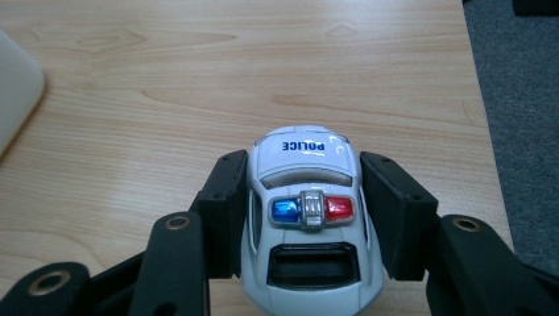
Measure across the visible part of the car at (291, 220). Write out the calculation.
Actual size ≈ 3.6 cm
Opposite edges: (245, 221), (369, 219)
Size in pixels = √((369 - 245)² + (221 - 219)²) = 124 px
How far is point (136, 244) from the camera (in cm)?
14.6
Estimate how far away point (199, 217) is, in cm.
6.9
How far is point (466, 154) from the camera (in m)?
0.143
